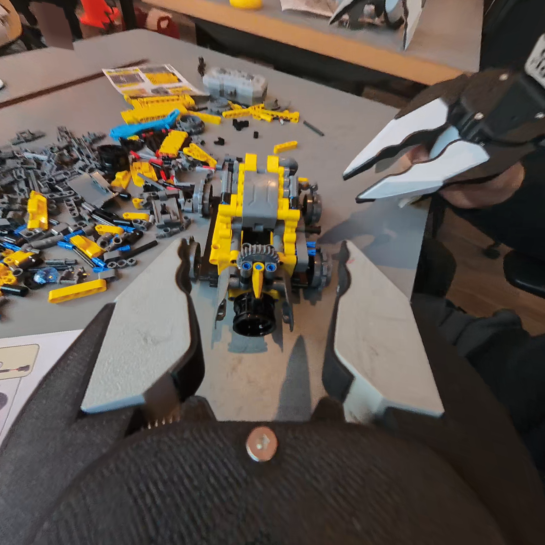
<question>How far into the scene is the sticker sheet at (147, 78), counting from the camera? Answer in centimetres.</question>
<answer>44.8 cm</answer>
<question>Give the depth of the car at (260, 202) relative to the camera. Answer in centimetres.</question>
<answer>17.1 cm</answer>
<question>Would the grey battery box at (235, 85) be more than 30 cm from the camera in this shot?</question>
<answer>yes</answer>
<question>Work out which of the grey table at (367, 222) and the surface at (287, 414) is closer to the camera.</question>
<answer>the surface at (287, 414)</answer>
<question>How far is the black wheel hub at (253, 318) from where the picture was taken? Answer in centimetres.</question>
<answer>16.6 cm</answer>
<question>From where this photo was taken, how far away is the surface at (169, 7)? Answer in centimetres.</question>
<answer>57.1 cm</answer>
